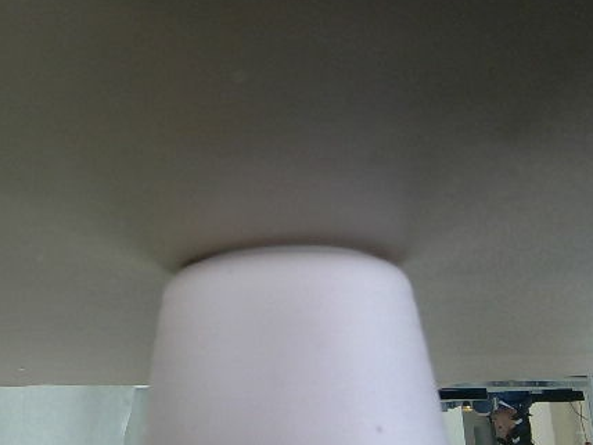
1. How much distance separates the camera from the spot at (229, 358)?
4.8 inches.
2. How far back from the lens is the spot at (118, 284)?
6.7 inches.
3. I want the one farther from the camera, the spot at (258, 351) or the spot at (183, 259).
The spot at (183, 259).
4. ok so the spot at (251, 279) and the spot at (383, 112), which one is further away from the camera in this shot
The spot at (251, 279).
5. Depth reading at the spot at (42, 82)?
2.6 inches.
